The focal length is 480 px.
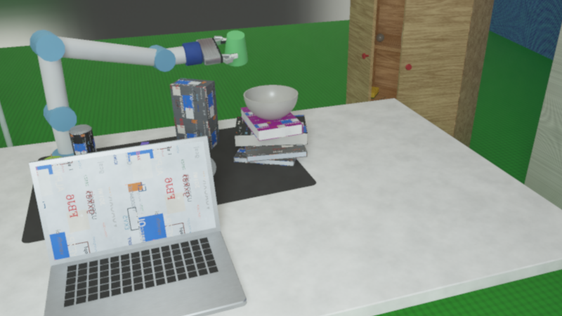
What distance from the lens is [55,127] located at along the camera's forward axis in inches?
48.44

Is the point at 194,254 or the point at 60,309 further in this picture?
the point at 194,254

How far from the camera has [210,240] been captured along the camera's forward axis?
0.972 meters

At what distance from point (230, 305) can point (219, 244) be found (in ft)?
0.564

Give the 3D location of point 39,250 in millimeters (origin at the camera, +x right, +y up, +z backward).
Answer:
(-484, -185, -975)

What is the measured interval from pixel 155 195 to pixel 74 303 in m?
0.239

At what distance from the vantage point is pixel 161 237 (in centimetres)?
96.6

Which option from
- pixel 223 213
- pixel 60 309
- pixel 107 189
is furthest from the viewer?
pixel 223 213

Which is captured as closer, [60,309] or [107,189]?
[60,309]

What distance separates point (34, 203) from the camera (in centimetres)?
113.3

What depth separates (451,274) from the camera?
2.895 ft

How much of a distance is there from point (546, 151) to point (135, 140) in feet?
5.155

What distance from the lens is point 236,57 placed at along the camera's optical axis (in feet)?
4.802

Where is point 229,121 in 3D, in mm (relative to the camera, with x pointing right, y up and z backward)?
(-166, 116, -1556)

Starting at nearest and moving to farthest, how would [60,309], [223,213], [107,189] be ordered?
[60,309]
[107,189]
[223,213]

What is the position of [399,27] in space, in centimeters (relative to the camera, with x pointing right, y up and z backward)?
(63.7, 70.1, -259.8)

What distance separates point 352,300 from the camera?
0.831m

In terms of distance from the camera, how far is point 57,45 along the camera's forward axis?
1.165 m

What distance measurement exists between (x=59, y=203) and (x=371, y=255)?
0.596m

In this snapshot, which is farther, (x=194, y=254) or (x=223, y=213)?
(x=223, y=213)

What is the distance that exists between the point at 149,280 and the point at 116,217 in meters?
0.148

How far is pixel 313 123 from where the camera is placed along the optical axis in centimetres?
153.2

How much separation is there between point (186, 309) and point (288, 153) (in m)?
0.571
